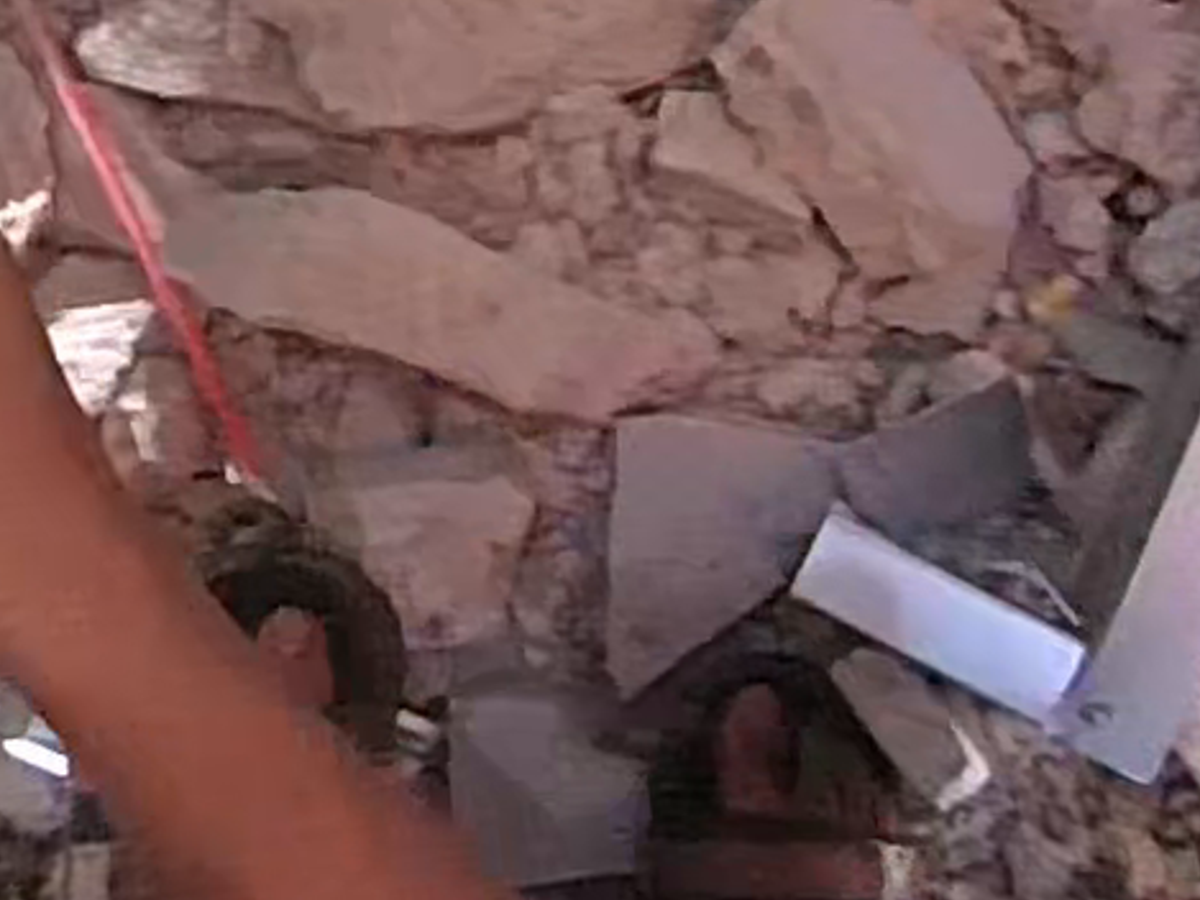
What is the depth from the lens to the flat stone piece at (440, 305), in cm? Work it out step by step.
Edge pixels: (176, 213), (696, 385)
Actual span parallel to the image plane ≈ 20.0 cm
Span in the image = √((696 − 176)² + (385 − 213)²) = 548 px
Focal length ≈ 1640 px
Distance from the camera = focal length × actual span ÷ span in the image = 1640 × 20.0 ÷ 548 = 59.9 cm
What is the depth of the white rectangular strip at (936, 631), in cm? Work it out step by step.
Edge pixels: (807, 548), (1068, 693)
Actual span parallel to the image plane ≈ 10.8 cm
Span in the image = √((1068 − 807)² + (693 − 548)²) = 299 px
Distance from the camera = focal length × actual span ÷ span in the image = 1640 × 10.8 ÷ 299 = 59.2 cm
